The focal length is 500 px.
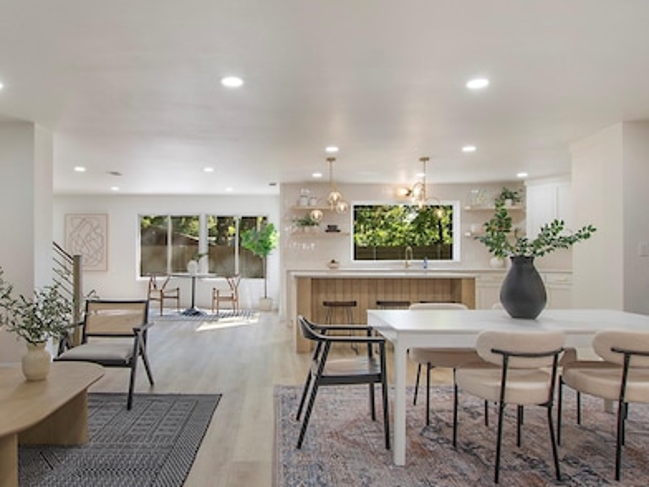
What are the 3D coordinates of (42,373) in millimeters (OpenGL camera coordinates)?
(-1684, -774, -2822)

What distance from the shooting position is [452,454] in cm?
302

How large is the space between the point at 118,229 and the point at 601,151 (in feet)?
30.0

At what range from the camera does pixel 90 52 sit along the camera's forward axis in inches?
118

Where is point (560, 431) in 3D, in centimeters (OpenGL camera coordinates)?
(154, -124, -345)

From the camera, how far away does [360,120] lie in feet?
15.5

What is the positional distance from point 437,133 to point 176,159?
3.36 meters

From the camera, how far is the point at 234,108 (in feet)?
13.9

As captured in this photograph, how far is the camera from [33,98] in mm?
3836

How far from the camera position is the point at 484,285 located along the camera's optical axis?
726 cm

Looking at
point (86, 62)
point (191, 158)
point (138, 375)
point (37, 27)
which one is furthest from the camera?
point (191, 158)

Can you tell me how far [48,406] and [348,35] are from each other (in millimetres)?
2551

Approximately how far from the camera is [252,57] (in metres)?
3.16

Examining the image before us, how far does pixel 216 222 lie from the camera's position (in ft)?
36.3

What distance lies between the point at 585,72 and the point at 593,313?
1724 millimetres

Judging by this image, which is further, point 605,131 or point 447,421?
point 605,131

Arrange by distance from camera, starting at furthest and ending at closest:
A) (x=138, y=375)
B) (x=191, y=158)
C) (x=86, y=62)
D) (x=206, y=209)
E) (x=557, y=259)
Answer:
(x=206, y=209), (x=557, y=259), (x=191, y=158), (x=138, y=375), (x=86, y=62)

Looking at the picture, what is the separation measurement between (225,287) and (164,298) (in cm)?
134

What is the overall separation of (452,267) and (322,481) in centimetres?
690

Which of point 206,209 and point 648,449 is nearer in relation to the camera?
point 648,449

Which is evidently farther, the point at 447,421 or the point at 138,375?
the point at 138,375

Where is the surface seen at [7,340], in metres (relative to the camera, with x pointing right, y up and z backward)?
(-3.10, -0.95, -4.60)

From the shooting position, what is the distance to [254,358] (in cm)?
568
